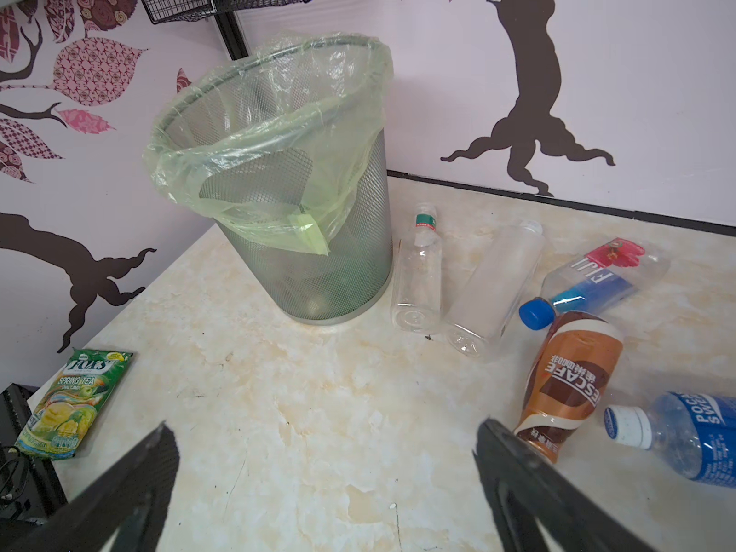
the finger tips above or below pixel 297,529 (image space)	above
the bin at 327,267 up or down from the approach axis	down
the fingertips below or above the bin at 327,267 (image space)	below
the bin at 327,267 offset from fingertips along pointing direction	10.5 inches
